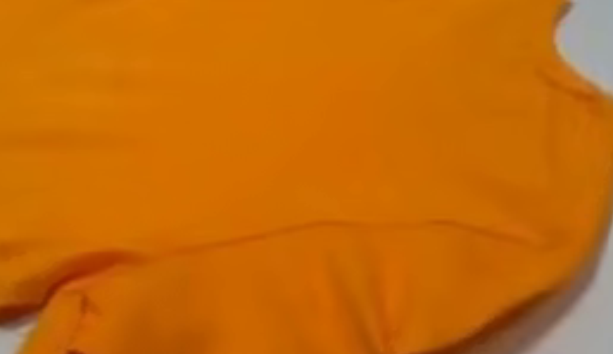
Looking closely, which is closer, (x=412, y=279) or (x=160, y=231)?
(x=412, y=279)

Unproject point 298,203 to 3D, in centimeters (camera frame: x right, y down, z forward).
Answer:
(-0.3, 1.1, 33.0)

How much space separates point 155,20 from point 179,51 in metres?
0.053

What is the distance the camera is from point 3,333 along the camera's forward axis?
28.2 cm

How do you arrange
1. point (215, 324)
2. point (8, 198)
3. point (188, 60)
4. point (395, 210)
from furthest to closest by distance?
point (188, 60) > point (8, 198) > point (395, 210) > point (215, 324)

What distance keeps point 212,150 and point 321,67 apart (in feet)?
0.306

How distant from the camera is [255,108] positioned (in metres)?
0.404

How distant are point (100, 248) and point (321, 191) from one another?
0.094m

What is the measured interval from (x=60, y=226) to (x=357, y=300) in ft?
0.451

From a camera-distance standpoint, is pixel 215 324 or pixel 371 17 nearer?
pixel 215 324

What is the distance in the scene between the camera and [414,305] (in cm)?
26.4

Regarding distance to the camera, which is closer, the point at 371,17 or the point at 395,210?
the point at 395,210

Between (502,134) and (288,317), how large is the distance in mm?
149

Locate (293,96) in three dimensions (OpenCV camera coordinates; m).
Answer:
(-0.006, -0.042, 0.409)

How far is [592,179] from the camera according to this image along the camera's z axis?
319mm

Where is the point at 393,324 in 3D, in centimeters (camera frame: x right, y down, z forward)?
(2.9, 4.9, 25.9)

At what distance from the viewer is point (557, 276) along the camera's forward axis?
273 mm

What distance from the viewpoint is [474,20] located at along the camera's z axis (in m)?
0.466

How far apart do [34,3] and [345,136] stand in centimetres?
29.0

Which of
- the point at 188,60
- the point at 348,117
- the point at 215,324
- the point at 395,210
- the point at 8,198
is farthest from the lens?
the point at 188,60

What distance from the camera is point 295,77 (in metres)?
0.427

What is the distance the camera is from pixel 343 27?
474 millimetres

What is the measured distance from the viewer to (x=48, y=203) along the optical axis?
1.137 ft
